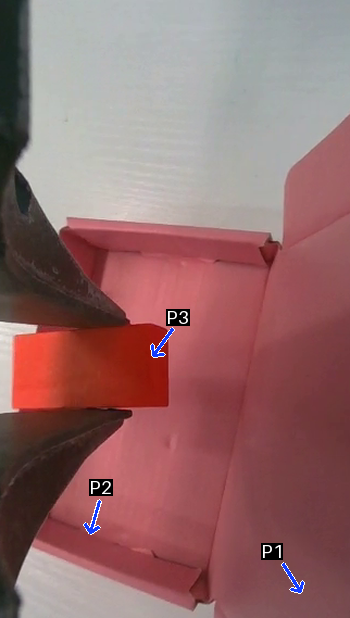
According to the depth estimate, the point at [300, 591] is 0.095 metres from the camera.
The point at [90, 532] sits 0.179 metres from the camera.
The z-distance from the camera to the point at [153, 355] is 0.135 metres.
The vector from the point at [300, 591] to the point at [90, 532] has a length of 0.108 metres.
